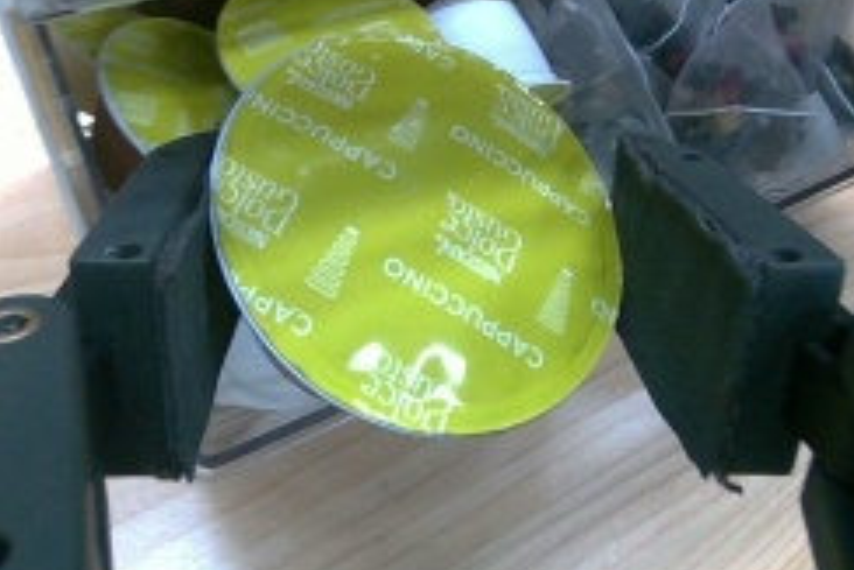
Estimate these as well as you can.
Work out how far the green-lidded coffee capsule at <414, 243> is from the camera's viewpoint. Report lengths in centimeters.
It's 8.2 cm away.
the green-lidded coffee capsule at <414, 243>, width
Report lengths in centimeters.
Close to 4.8 cm.
